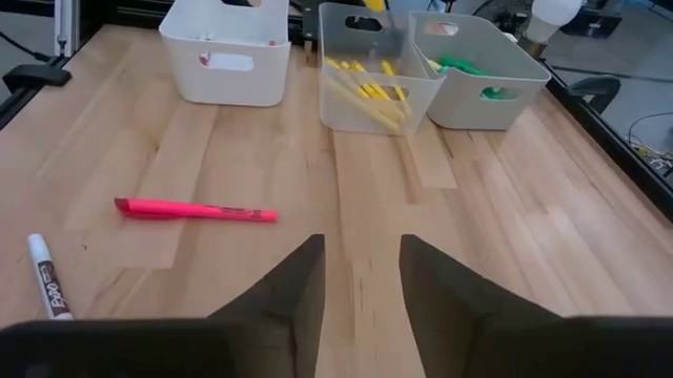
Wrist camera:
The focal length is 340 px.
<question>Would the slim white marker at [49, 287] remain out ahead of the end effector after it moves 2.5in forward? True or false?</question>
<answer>True</answer>
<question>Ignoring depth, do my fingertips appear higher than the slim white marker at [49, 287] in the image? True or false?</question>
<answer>True.</answer>
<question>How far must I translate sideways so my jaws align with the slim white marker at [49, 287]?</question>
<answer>About 20.4cm left.</answer>
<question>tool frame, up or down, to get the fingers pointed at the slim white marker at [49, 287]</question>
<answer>It's down in the gripper's frame.</answer>
